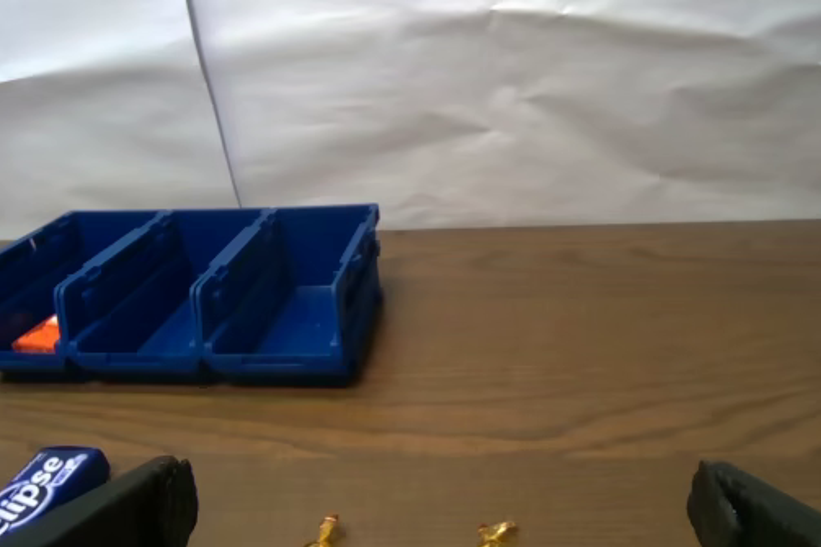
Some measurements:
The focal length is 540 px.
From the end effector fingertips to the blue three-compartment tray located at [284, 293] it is 40.6 cm.
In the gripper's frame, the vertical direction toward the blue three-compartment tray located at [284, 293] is down.
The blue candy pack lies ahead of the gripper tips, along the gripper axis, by 13.5 cm.
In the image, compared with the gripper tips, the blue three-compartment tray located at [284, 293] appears higher.
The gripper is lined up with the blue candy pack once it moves 21.2 cm left and 14.8 cm down.
